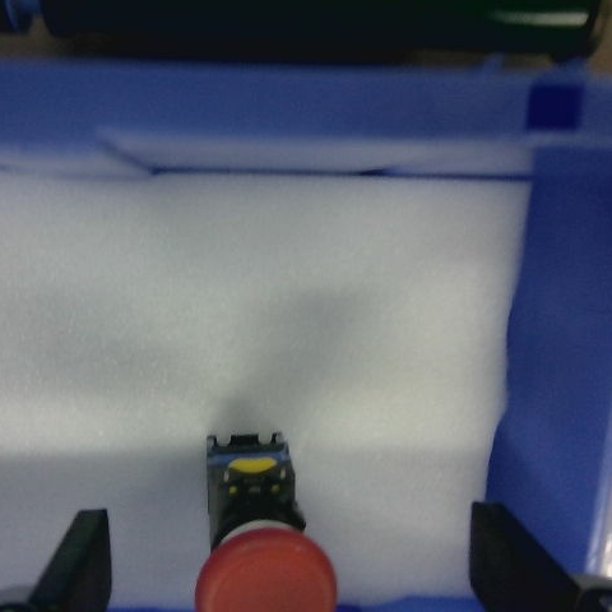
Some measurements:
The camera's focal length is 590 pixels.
> Tell me how far into the scene the yellow button at <260, 464> sits, measured from the camera. Reply in plain English.
About 197 millimeters from the camera.
> Does the white foam lie on the left-hand or right-hand side of the gripper? Reply in plain English.
The answer is left.
> In the left-right direction, how far is the red cap from the fingers? Reply in plain English.
About 5 millimeters to the left.
> How far left or right should I steer the arm to line up with the yellow button at <260, 464>? Reply in plain English.
6 millimeters to the left, more or less.
> Along the approach vector, what's the offset from the TCP to the white foam? Reply in plain English.
About 63 millimeters, forward only.
> in gripper frame, up/down to the red cap? Reply in plain English.
15 millimeters down in the tool frame.
